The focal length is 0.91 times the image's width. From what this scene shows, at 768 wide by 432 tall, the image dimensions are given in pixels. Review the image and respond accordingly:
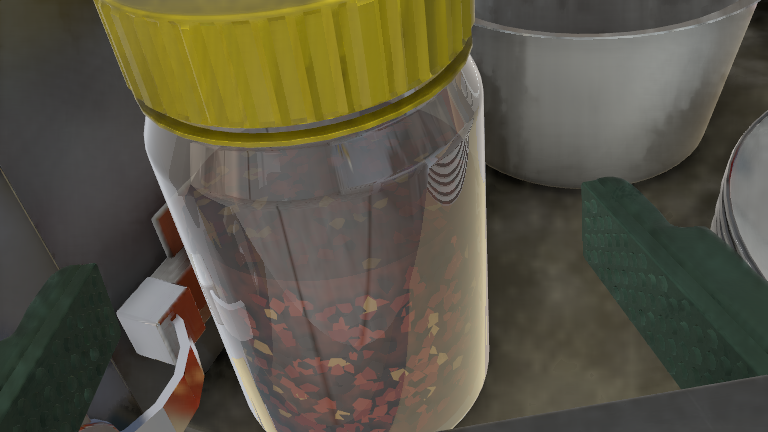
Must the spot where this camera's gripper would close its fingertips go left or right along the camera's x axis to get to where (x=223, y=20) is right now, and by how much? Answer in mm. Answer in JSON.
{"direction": "left", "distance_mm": 23}

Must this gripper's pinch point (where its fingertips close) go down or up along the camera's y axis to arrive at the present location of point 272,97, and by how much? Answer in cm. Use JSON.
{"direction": "up", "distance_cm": 3.5}

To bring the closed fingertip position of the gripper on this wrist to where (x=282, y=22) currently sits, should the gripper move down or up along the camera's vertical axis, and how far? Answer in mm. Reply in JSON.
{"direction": "up", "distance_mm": 48}

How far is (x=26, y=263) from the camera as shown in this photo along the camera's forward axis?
166 mm

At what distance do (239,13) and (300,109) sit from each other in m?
0.024

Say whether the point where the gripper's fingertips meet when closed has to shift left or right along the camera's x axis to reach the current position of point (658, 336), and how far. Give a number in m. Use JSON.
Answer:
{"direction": "right", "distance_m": 0.059}

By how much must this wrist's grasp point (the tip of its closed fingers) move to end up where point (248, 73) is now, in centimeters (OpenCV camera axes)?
(-1.9, -3.9, -1.9)

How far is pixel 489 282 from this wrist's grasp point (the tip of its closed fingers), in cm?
15.0

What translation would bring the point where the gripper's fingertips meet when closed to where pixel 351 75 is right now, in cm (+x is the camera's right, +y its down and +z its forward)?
(0.2, -4.0, -1.5)

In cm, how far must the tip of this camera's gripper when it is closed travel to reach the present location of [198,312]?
9.7

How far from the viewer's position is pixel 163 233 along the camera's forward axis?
0.784ft

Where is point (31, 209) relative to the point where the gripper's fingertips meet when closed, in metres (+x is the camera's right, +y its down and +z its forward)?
(-0.087, -0.012, 0.027)

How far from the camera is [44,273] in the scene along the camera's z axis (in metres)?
0.172

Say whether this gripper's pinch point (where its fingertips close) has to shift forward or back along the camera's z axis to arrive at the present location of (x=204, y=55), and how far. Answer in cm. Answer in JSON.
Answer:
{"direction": "back", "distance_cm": 2.1}

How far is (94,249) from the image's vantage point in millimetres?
215

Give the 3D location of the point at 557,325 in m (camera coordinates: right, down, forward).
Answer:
(0.069, 0.044, 0.280)

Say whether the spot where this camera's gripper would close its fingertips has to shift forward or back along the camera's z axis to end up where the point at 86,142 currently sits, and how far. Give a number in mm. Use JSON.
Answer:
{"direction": "forward", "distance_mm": 41}

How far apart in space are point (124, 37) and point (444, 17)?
0.228 ft

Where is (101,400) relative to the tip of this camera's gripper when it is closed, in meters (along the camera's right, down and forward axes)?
(-0.072, 0.043, 0.035)

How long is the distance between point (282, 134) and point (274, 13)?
0.095ft
